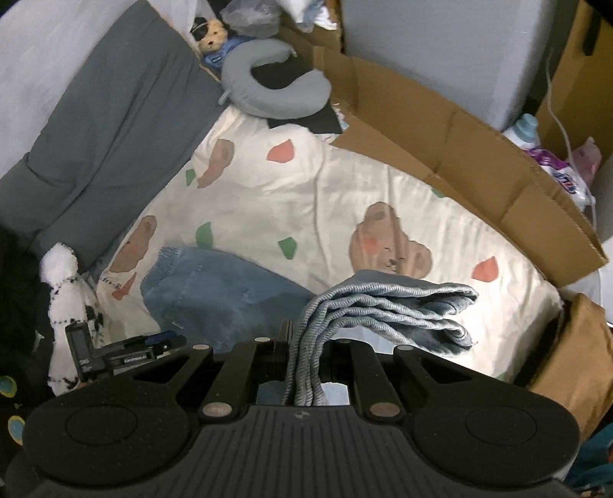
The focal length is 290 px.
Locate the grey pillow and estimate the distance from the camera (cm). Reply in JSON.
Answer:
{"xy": [104, 126], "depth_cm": 51.1}

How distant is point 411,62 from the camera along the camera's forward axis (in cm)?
49.7

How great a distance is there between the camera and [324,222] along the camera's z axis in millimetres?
638

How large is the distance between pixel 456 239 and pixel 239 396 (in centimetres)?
63.8

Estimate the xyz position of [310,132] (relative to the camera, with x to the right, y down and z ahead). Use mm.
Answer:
(12, -333, 686)

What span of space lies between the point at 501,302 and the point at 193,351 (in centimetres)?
63.6

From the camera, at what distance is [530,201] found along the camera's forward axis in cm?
42.7

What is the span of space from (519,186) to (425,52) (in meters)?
0.344

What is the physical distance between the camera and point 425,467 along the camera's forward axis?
3.7 cm

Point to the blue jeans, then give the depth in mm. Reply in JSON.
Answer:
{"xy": [215, 295], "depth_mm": 598}

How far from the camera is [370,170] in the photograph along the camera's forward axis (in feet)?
2.188

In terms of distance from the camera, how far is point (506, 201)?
0.496 metres

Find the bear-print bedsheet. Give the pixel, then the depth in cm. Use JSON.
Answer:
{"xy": [326, 199], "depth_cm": 65.5}

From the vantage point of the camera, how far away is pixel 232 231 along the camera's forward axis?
663 millimetres

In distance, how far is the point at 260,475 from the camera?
0.037 m

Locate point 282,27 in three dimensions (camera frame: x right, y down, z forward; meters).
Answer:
(-0.061, -0.634, 0.580)

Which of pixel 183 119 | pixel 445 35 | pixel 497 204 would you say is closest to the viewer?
pixel 445 35

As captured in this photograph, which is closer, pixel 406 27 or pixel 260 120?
pixel 406 27

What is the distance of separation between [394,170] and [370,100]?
20.6 centimetres

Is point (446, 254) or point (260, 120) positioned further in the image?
point (260, 120)
